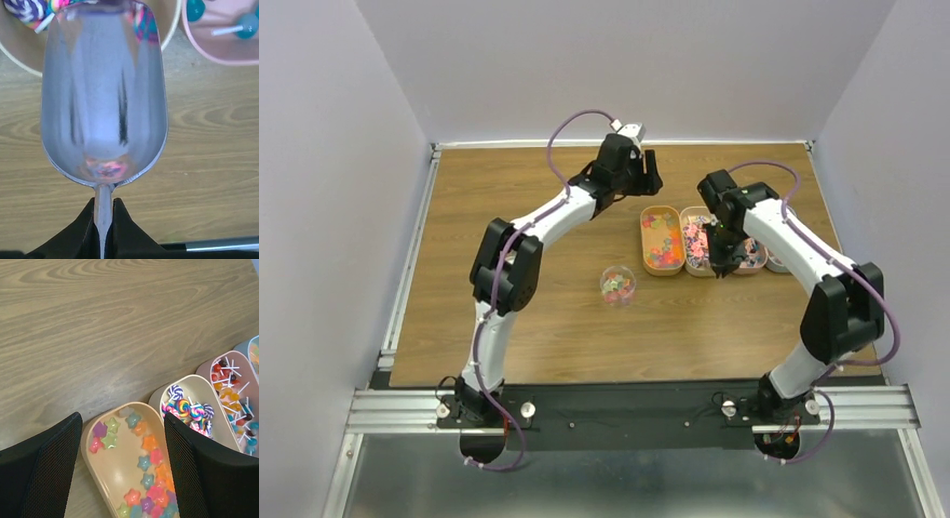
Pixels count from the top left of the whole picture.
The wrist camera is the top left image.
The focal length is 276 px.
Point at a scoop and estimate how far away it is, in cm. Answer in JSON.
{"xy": [103, 97], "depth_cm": 10.1}
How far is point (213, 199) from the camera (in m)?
0.31
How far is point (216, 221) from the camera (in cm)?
34.0
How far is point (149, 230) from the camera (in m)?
0.34
